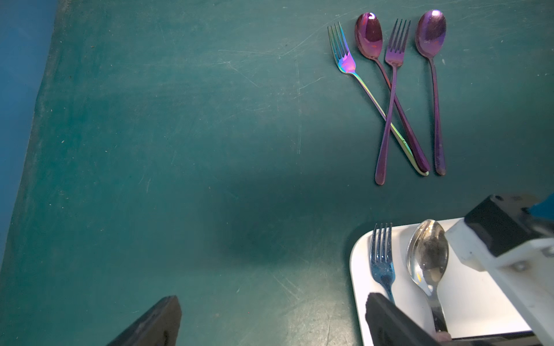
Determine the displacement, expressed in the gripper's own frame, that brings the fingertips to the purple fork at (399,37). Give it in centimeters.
17.0 centimeters right, 12.8 centimeters up, 25.3 centimeters forward
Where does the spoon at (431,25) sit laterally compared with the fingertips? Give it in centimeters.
20.3 centimeters right
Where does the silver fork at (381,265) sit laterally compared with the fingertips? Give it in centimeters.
10.8 centimeters right
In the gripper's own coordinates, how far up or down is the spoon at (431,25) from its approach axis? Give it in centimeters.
13.9 centimeters up
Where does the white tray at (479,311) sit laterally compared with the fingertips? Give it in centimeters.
20.0 centimeters right
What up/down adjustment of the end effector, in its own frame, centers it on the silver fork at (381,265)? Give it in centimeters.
7.5 centimeters down
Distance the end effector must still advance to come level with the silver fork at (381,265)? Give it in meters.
0.074 meters
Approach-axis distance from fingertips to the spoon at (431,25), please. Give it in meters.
0.243 meters
